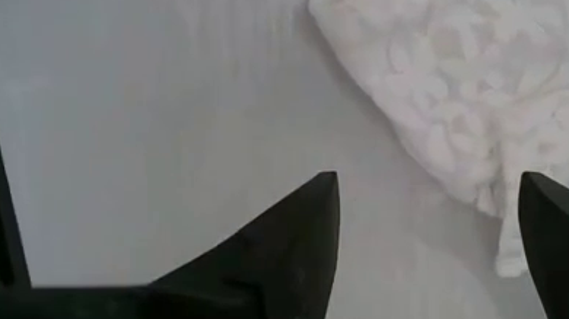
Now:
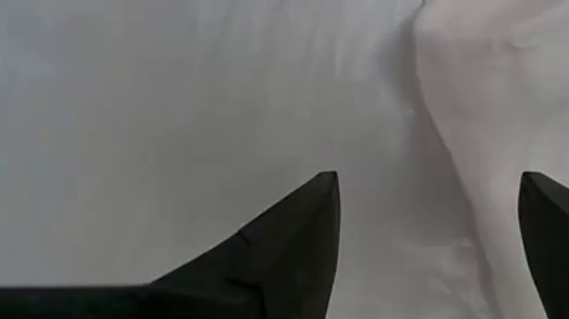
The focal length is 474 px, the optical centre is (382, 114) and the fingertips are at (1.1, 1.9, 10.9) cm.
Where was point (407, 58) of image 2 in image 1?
[313, 24]
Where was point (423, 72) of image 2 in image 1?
[328, 34]
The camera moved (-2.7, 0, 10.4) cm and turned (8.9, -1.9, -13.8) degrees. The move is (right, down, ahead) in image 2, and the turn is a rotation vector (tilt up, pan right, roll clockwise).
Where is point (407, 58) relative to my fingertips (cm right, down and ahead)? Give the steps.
Match in image 1: (313, 24)
Lens distortion: small
Corrected for the turn = (313, 24) rotated by (-8.9, 1.9, 13.8) degrees = (344, 87)
Parallax in x = 344 - 407 = -63 px
Pixels from centre = 344 - 382 = -38 px
Depth = (focal length × move right - pixels from centre × move ahead) / parallax = (474 × (-2.7) - (-38) × 10.4) / (-63) = (-1279.8 - (-395.2)) / (-63) = -884.6 / (-63) = 14.0 cm
Right of the camera = (x - centre x) × depth / focal length = (407 - 382) × 14.0 / 474 = 0.7 cm
Down from the camera = (y - centre y) × depth / focal length = (58 - 114) × 14.0 / 474 = -1.7 cm
Offset = (right, down, depth) - fingertips = (0.7, -1.7, 14.0) - (1.1, 1.9, 10.9) = (-0.4, -3.6, 3.1) cm
Between the fingers? no
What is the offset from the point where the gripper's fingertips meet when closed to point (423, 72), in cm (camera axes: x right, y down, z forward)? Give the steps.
Match in image 1: (328, 34)
Lens distortion: small
Corrected for the turn = (328, 34) rotated by (-8.9, 1.9, 13.8) degrees = (356, 99)
Parallax in x = 356 - 423 = -67 px
Pixels from centre = 356 - 382 = -26 px
Depth = (focal length × move right - pixels from centre × move ahead) / parallax = (474 × (-2.7) - (-26) × 10.4) / (-67) = (-1279.8 - (-270.4)) / (-67) = -1009.4 / (-67) = 15.1 cm
Right of the camera = (x - centre x) × depth / focal length = (423 - 382) × 15.1 / 474 = 1.3 cm
Down from the camera = (y - centre y) × depth / focal length = (72 - 114) × 15.1 / 474 = -1.3 cm
Offset = (right, down, depth) - fingertips = (1.3, -1.3, 15.1) - (1.1, 1.9, 10.9) = (0.2, -3.2, 4.2) cm
Between the fingers? no
